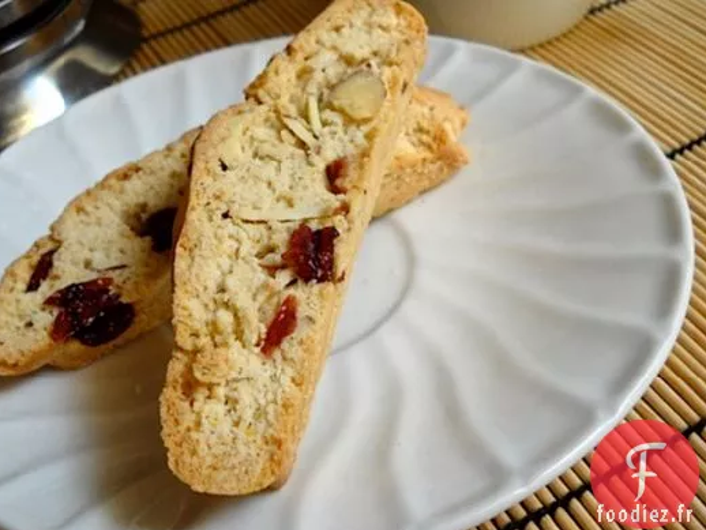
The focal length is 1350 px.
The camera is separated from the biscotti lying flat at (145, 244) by 268 mm.
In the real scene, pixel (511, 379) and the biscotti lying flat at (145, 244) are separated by 79 mm, point to point.
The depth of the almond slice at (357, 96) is 259 mm.
